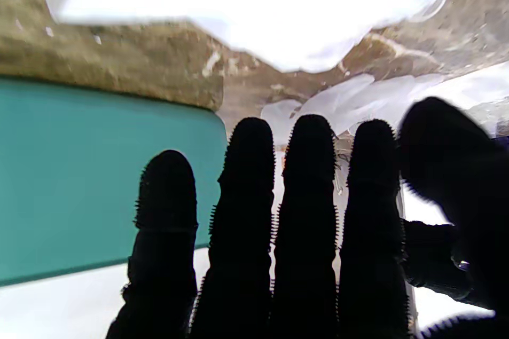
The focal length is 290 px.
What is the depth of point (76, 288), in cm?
49.2
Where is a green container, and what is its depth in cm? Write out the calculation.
Pixel: (63, 142)
Edges: (95, 91), (95, 267)
Apparent size = 267 - 91 = 176 px
True size: about 14.3 cm
Depth = focal length * true size / apparent size = 290 * 14.3 / 176 = 23.6 cm
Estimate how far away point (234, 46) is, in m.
0.201
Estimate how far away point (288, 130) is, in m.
0.384
